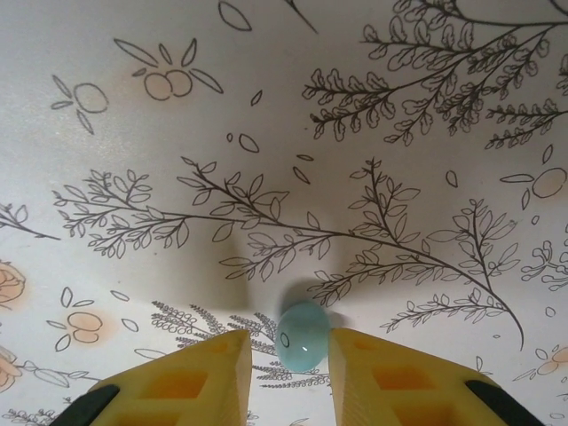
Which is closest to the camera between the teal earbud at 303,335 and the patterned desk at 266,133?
The patterned desk
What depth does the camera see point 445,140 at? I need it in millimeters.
79 mm
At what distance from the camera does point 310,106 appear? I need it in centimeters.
7.1 cm
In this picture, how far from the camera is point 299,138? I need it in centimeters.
7.4 cm
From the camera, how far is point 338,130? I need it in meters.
0.074 m
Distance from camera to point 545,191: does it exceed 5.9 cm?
Yes
